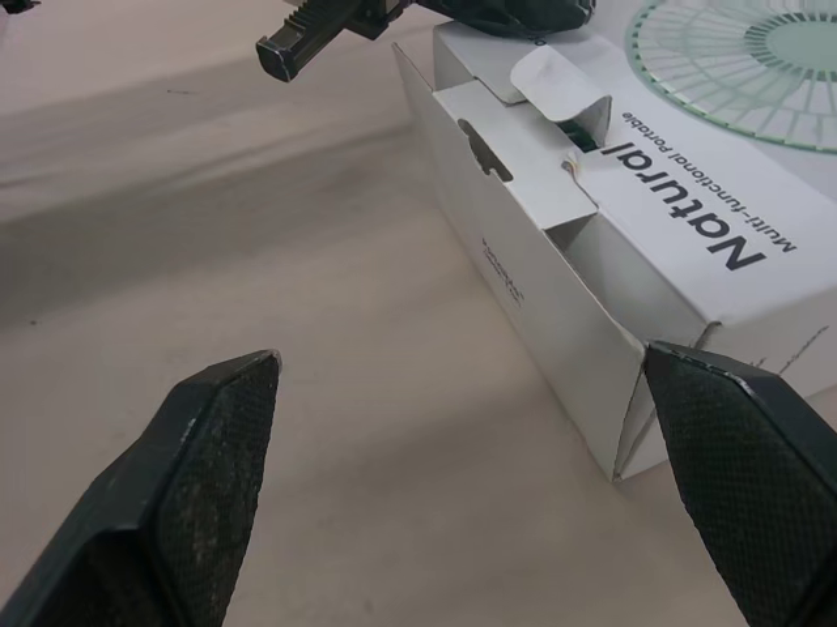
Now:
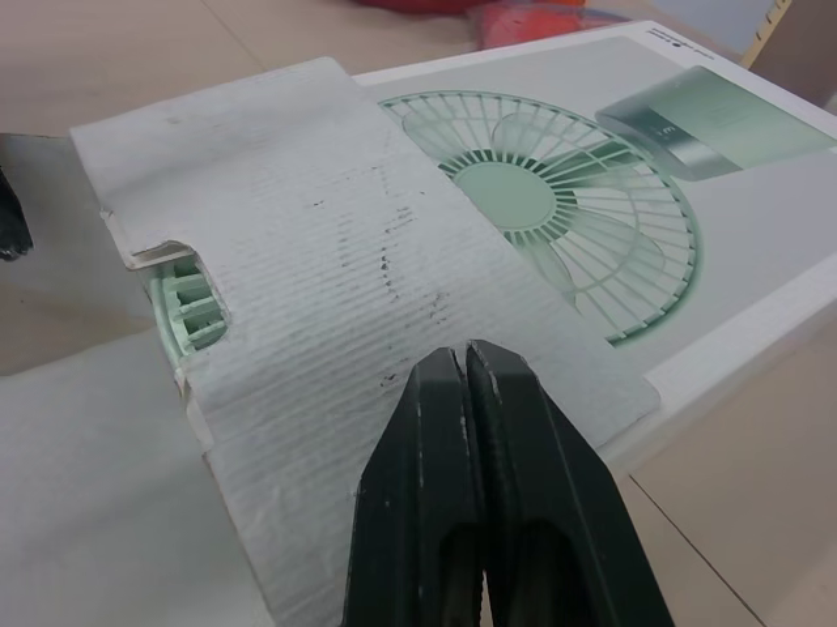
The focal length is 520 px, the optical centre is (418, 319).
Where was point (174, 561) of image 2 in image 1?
[481, 368]
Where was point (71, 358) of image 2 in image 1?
[386, 223]
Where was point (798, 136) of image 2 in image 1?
out of view
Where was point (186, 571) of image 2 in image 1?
[491, 376]
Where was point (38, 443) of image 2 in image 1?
[372, 278]
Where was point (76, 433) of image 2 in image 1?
[397, 273]
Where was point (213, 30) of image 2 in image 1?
out of view
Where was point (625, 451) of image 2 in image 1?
out of view
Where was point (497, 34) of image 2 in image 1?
out of view
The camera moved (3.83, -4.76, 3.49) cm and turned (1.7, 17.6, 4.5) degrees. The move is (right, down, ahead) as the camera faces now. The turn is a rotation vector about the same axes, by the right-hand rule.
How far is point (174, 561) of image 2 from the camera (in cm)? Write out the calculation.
In image 1: (481, 368)
Lens distortion: small
Corrected for the turn = (481, 368) rotated by (-1.7, -17.6, -4.5) degrees = (324, 385)
Disparity in y = 385 - 561 = -176 px
Pixels from centre = 385 - 319 = 66 px
Depth = (focal length · move down - pixels from centre · move ahead) / disparity = (520 · (-4.76) - 66 · 3.49) / (-176) = (-2475.2 - 230.34) / (-176) = -2705.54 / (-176) = 15.4 cm
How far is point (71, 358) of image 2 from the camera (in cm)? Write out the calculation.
In image 1: (386, 223)
Lens distortion: small
Corrected for the turn = (386, 223) rotated by (-1.7, -17.6, -4.5) degrees = (210, 242)
Disparity in x = 210 - 71 = 139 px
Pixels from centre = 210 - 418 = -208 px
Depth = (focal length · move right - pixels from centre · move ahead) / disparity = (520 · 3.83 - (-208) · 3.49) / 139 = (1991.6 - (-725.92)) / 139 = 2717.52 / 139 = 19.6 cm
